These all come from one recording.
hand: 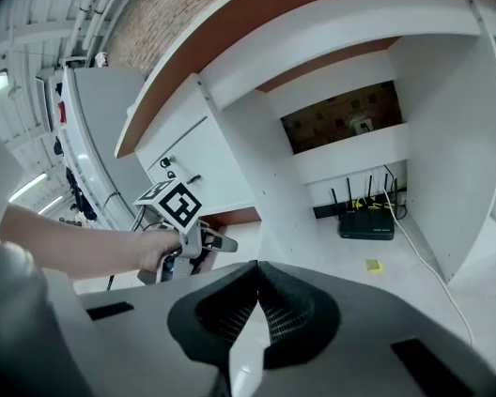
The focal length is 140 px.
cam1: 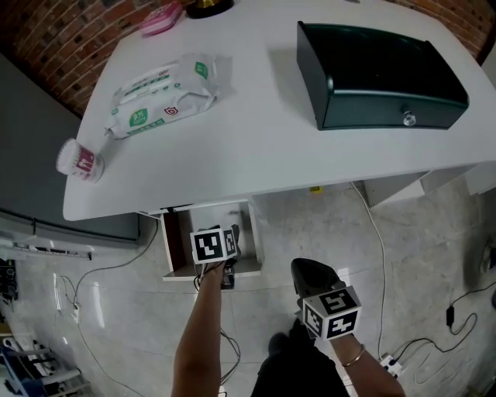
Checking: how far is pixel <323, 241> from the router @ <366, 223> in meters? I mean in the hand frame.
0.234m
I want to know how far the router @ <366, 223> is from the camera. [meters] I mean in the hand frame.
0.565m
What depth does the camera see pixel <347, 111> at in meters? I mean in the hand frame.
0.507m
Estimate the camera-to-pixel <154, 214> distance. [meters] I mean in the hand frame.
0.212m
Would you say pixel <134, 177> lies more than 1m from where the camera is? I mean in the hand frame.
nope
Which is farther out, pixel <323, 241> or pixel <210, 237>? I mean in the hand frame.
pixel <323, 241>
